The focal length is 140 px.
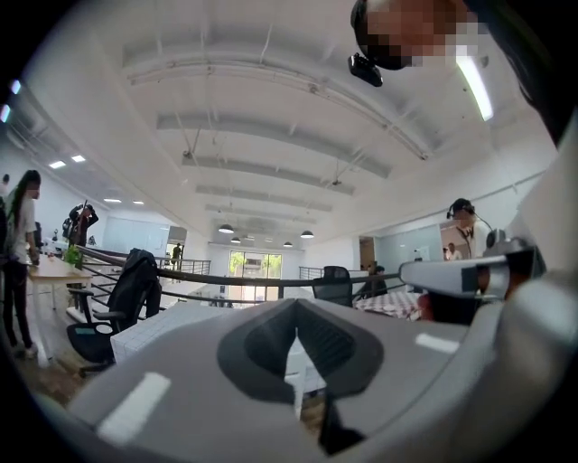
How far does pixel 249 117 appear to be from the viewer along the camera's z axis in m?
2.041

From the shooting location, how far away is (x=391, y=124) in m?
1.681

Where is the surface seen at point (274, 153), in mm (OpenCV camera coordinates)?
(-427, -1881, 3019)

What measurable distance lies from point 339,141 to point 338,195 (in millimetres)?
2224

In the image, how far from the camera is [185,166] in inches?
118.93

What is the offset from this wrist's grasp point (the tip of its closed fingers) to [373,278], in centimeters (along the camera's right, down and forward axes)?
(112.4, 60.3, 155.5)

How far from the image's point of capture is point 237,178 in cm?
387.7

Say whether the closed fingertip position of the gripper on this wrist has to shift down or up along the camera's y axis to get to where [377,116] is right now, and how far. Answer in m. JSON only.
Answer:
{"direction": "up", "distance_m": 1.953}

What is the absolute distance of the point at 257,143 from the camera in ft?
8.840

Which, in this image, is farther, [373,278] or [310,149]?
[310,149]

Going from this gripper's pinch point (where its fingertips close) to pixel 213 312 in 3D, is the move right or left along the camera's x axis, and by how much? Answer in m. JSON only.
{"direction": "left", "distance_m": 0.605}

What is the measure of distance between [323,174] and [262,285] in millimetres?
3479

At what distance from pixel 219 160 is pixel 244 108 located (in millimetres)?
1624

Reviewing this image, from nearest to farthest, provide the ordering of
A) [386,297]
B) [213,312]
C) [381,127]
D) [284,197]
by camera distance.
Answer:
[213,312], [386,297], [381,127], [284,197]

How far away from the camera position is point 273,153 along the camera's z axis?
3020 mm

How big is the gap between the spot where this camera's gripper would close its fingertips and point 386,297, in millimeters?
1959

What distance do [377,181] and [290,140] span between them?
9.233ft

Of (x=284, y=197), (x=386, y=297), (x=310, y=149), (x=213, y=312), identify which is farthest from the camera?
(x=284, y=197)

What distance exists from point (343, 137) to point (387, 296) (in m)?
2.989

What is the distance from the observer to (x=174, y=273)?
1030 millimetres

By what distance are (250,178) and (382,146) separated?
359.3 centimetres

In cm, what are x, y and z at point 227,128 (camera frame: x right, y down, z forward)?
(-124.2, -196.2, 210.8)

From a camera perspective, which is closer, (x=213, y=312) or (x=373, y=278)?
(x=213, y=312)

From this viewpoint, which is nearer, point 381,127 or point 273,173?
point 381,127

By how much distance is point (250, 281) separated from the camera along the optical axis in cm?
127.5

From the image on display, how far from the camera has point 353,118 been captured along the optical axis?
192.8cm

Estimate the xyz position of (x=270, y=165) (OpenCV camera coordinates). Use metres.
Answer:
(-0.576, -1.786, 3.451)
